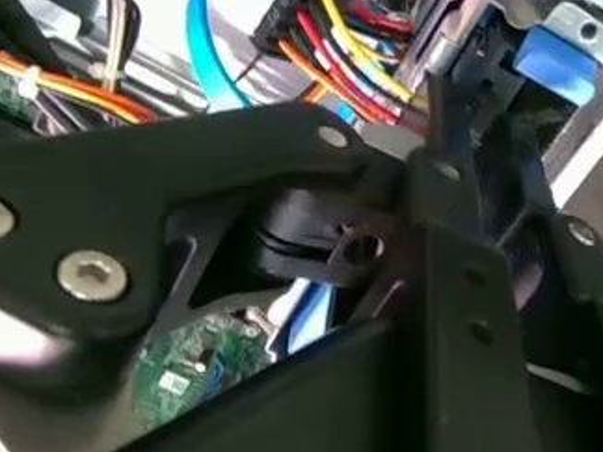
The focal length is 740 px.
Looking at this photo, would you say the point at (469, 224) is nearer to the camera than the point at (13, 125)? Return JSON.
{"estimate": true}
Tell me the distance from the viewpoint to the point at (425, 220). In centimetres, please. Return JSON.
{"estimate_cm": 10.2}
Where along the depth axis is the point at (432, 261), counting from the camera? In centimetres, please. Return JSON.
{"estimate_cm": 9.0}
i need the depth for the point at (250, 270)
In centimetres, please. Return JSON.
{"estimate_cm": 10.9}
Depth to the point at (486, 119), please. In centimetres, please. Return JSON.
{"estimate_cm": 15.4}
Determine whether the point at (428, 211) is positioned at a distance of less than 20 cm from the camera. Return JSON.
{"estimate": true}
Could you work out the distance between the point at (432, 261) and the point at (486, 119)? In centimetres, please. Return JSON.
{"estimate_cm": 7.4}
Work out how far the point at (425, 220) is from the point at (13, 125). In centimetres, please. Return JSON.
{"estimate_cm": 26.5}
